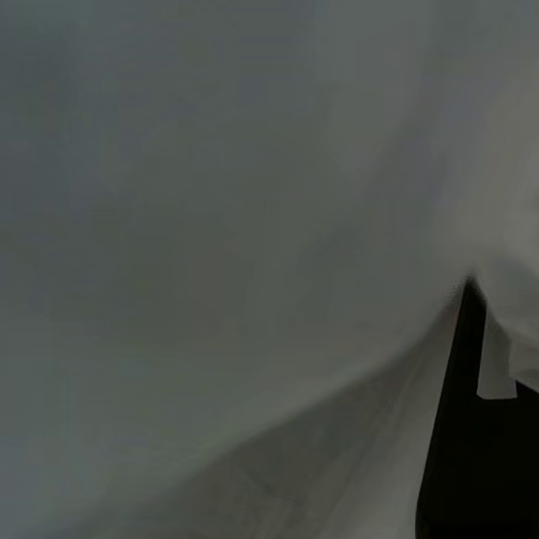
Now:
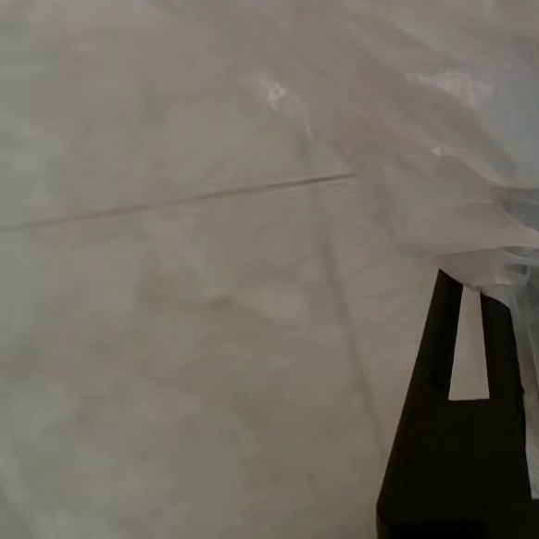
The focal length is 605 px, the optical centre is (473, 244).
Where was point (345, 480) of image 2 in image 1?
out of view
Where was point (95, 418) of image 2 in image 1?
out of view
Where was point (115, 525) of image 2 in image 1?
out of view
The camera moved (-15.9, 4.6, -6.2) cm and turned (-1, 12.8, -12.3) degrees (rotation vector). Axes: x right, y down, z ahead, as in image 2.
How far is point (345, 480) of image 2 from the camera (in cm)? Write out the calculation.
In image 1: out of view, so can't triangulate
Estimated depth ≈ 52.2 cm
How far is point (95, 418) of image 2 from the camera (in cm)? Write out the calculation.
In image 1: out of view, so can't triangulate
Estimated depth ≈ 45.5 cm
